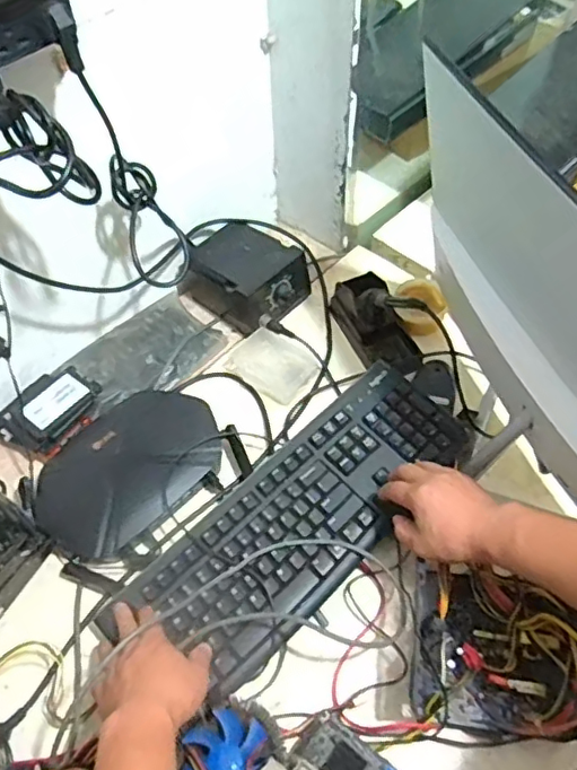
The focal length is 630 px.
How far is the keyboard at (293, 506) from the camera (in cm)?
69.9
